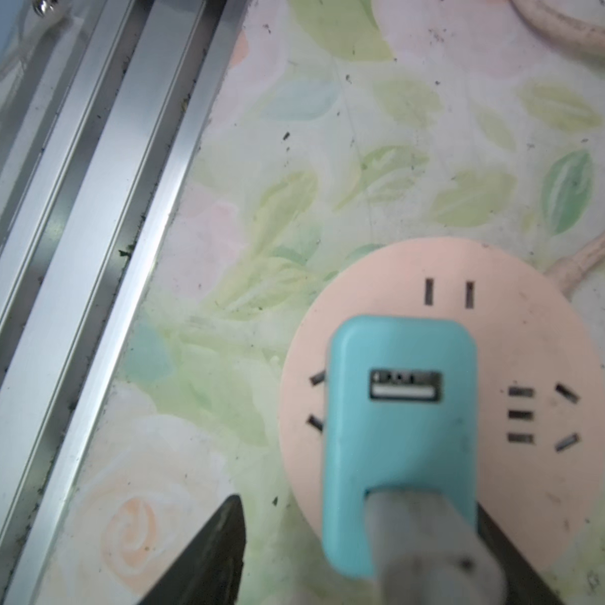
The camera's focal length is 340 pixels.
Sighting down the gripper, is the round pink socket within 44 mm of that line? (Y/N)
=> N
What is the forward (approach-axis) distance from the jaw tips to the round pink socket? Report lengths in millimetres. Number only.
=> 19
